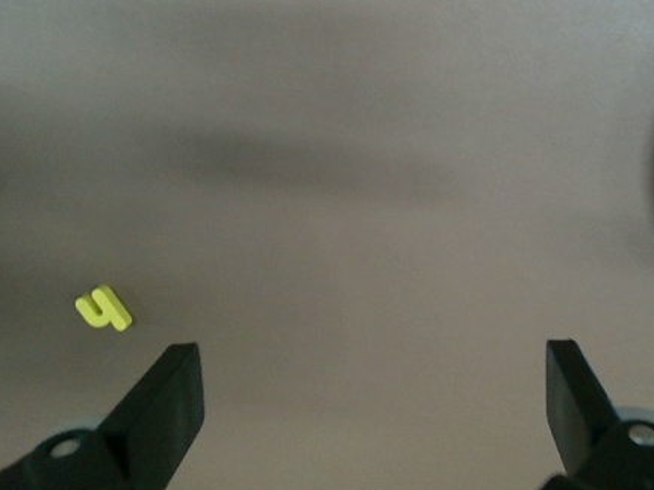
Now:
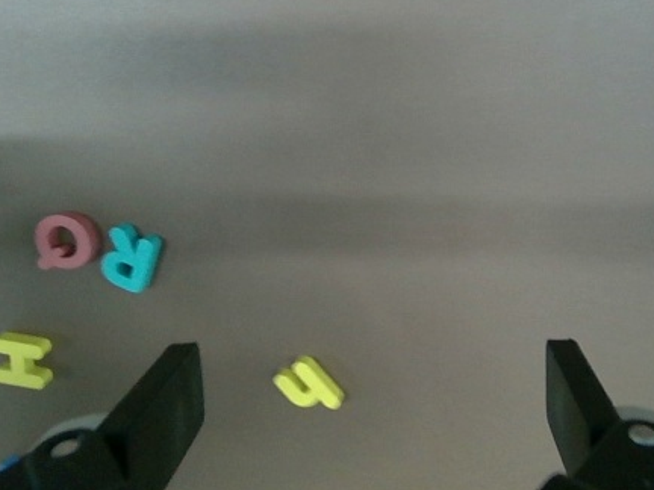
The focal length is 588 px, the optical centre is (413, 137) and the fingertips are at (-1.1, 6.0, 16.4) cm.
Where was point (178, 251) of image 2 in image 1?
[5, 187]
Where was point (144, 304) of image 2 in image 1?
out of view
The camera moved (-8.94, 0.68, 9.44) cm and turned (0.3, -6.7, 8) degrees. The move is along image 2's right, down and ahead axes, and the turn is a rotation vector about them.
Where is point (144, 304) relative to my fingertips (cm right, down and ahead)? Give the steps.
Match in image 1: out of view, so can't triangulate
Depth ≈ 33.3 cm
Right of the camera ≈ -15.4 cm
Down from the camera ≈ 9.6 cm
From the fingertips = (right, down, depth) − fingertips = (-15.4, 9.6, 33.3) − (-1.1, 6.0, 16.4) = (-14.3, 3.6, 16.9) cm
Is that point where the fingertips would close? no
